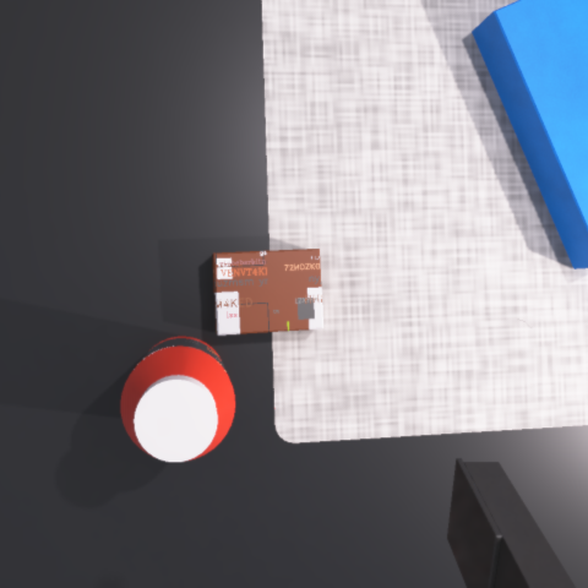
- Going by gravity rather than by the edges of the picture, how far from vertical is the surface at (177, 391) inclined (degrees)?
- ~90°
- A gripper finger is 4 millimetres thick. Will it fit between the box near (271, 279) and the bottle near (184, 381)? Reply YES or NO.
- YES
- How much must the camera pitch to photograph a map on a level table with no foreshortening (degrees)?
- ~9°
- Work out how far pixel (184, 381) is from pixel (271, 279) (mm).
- ~105 millimetres
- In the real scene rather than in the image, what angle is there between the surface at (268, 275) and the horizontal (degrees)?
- ~0°
